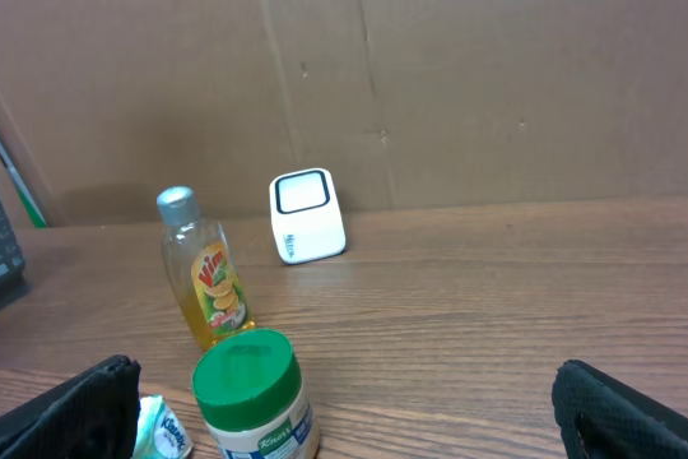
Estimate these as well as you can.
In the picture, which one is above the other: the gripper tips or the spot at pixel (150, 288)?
the spot at pixel (150, 288)
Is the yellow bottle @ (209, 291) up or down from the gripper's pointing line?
down
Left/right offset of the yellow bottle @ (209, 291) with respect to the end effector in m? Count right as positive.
-0.135
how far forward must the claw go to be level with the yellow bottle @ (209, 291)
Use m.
0.244
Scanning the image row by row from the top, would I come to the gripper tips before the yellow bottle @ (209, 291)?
no
